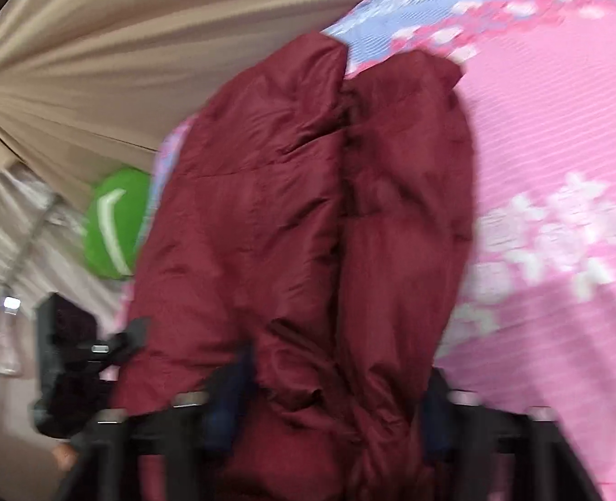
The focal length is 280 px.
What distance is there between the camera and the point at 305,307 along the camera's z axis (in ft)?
0.316

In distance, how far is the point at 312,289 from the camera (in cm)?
9.8

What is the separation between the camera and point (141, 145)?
2.275 feet

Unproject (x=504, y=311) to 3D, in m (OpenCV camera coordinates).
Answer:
(0.074, 0.022, 0.086)

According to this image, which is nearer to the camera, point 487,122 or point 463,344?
point 463,344

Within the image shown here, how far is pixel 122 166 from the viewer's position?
0.745 m

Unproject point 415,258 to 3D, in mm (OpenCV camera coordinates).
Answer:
(33, 2, 83)

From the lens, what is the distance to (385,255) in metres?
0.089

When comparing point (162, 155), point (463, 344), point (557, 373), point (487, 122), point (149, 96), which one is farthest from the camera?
point (162, 155)

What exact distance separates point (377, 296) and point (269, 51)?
62.3 centimetres

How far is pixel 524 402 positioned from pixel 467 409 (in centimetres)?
3.5

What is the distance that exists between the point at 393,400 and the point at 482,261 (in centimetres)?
6.8

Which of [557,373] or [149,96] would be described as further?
[149,96]

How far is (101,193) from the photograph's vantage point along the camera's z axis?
748 mm

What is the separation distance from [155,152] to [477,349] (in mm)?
893

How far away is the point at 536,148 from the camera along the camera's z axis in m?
0.100

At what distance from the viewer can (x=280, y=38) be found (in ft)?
1.550

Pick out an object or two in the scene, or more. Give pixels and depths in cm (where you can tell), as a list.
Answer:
- green cushion (116, 223): 73.9 cm
- jacket (325, 242)
